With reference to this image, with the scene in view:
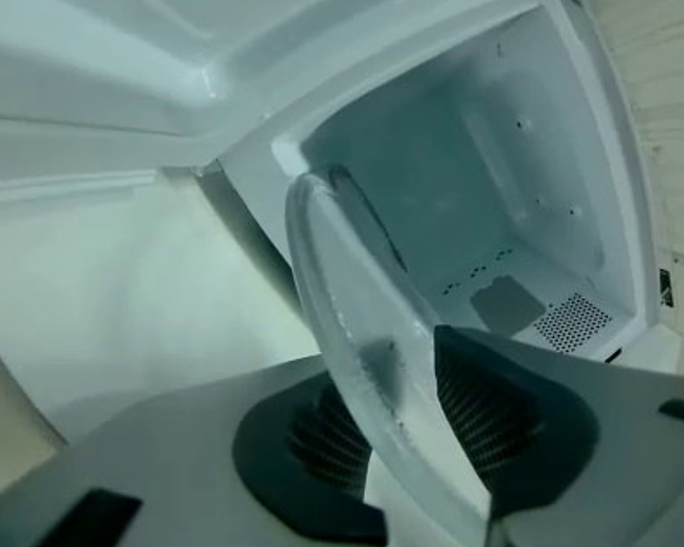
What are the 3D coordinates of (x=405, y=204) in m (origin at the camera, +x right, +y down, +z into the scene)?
(0.095, -0.106, 0.384)

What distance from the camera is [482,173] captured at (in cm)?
34.1

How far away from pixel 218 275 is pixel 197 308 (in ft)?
0.080

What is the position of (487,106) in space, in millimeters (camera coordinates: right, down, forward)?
(165, -194, 230)

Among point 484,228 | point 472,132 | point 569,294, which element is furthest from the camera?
point 484,228

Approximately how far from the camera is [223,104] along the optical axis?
7.6 cm

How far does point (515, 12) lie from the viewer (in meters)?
0.076

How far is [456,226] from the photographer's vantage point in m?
0.393

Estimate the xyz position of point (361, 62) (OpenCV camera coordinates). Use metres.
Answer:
(0.004, -0.096, 0.096)

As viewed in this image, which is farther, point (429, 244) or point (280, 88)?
point (429, 244)

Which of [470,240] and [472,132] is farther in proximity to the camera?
[470,240]

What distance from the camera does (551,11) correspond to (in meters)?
0.069

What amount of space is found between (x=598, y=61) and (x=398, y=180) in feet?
0.993

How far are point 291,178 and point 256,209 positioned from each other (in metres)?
0.025

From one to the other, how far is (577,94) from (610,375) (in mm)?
167

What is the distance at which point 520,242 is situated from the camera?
36.0 cm

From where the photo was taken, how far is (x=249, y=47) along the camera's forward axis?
63mm

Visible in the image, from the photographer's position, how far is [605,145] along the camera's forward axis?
0.100m

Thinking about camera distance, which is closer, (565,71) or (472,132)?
(565,71)

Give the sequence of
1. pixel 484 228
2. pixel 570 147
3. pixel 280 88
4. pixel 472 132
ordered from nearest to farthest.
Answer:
pixel 280 88 < pixel 570 147 < pixel 472 132 < pixel 484 228

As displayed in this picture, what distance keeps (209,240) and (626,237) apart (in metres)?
0.284

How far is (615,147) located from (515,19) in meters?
0.116

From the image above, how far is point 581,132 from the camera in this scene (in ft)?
0.368
